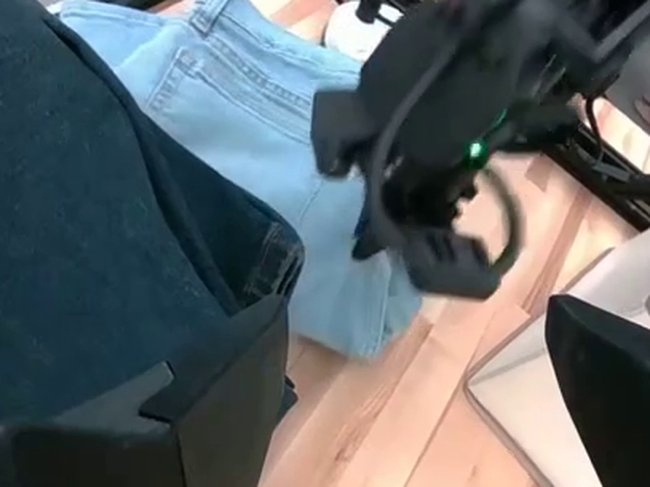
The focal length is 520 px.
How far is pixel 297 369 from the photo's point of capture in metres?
0.410

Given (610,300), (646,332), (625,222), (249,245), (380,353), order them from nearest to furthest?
(646,332)
(249,245)
(610,300)
(380,353)
(625,222)

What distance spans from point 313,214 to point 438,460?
0.219 metres

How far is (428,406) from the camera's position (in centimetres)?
42.7

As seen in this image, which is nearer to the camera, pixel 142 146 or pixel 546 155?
pixel 142 146

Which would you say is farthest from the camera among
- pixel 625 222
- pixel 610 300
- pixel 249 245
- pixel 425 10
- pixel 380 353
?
pixel 625 222

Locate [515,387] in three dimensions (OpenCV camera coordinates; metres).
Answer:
(0.149, 0.113, 0.396)

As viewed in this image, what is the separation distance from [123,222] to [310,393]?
0.224 metres

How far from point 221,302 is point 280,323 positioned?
0.139 metres

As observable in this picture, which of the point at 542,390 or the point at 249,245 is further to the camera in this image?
the point at 542,390

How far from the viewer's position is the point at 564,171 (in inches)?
24.13

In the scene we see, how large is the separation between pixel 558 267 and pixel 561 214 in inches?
2.88

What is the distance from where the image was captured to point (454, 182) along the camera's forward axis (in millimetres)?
300

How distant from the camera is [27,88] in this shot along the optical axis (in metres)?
0.238

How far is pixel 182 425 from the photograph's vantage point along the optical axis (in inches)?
2.51

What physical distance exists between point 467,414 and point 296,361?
0.154 m

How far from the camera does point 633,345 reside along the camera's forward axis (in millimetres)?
74

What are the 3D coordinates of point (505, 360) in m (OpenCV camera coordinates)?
(0.156, 0.101, 0.437)

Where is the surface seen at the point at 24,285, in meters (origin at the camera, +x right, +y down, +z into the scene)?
(-0.125, 0.017, 0.226)

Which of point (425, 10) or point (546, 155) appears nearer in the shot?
point (425, 10)

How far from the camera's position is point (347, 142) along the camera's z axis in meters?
0.265

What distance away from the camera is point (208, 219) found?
274mm

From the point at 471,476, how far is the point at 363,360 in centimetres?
12.7
